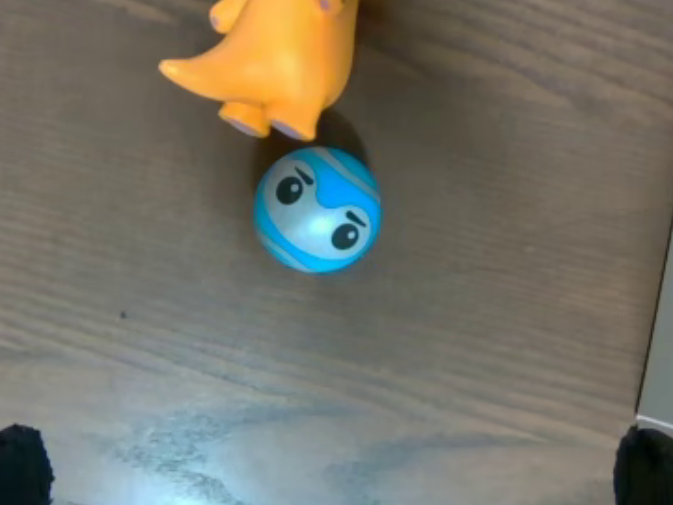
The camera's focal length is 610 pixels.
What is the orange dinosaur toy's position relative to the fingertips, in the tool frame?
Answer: 2.2 centimetres left, then 2.5 centimetres up, then 19.9 centimetres forward
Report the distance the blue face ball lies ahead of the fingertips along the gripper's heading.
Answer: 16.5 centimetres
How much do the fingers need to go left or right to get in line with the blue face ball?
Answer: 0.3 centimetres left
